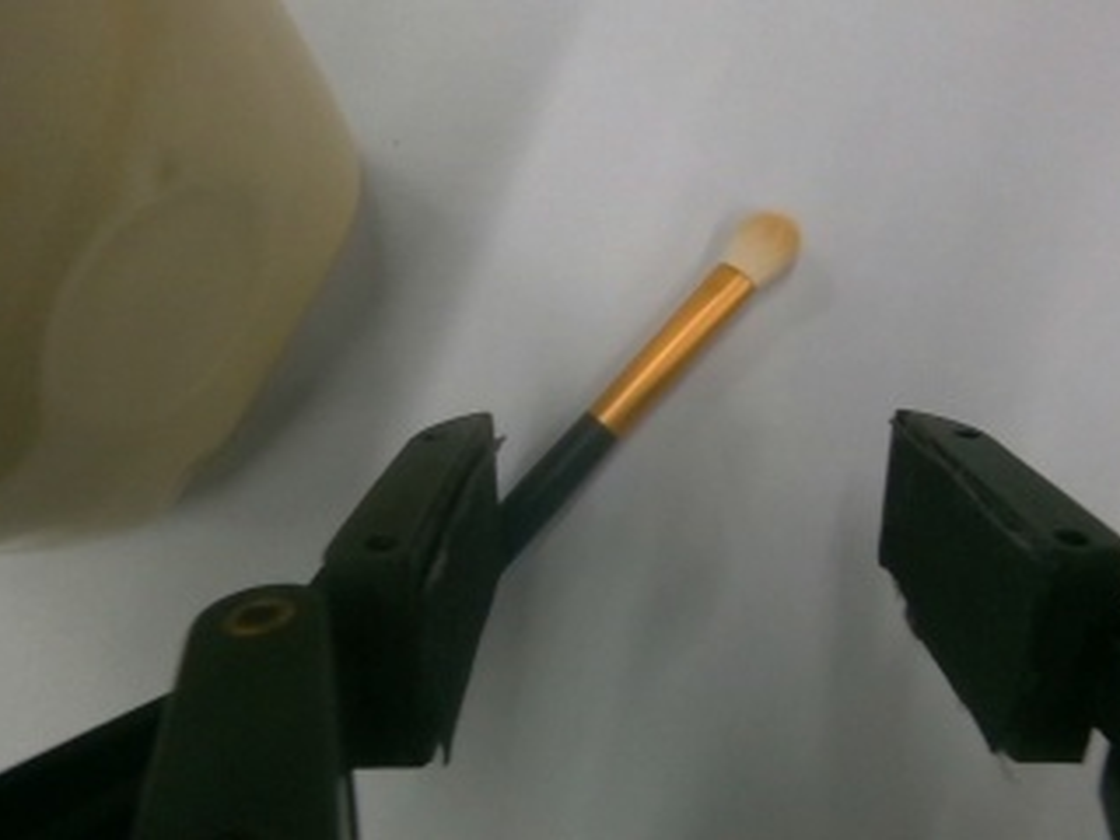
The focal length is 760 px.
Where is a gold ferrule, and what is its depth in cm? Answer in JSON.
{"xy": [726, 288], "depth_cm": 13.0}
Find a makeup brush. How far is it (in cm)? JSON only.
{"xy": [761, 253], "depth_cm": 13.2}
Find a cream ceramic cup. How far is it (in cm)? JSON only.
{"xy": [117, 155], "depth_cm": 7.2}
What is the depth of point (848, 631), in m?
0.131
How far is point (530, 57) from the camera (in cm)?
13.8
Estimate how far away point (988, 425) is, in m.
0.136
